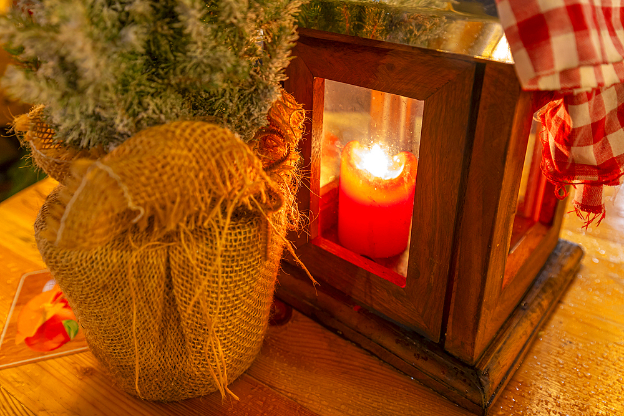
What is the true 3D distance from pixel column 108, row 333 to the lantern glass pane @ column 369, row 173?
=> 256 millimeters.
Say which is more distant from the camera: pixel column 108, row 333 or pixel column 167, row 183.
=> Pixel column 108, row 333.
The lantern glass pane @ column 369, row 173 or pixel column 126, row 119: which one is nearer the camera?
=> Pixel column 126, row 119.
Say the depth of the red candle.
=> 603 millimeters.
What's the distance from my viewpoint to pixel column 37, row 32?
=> 426 millimeters.
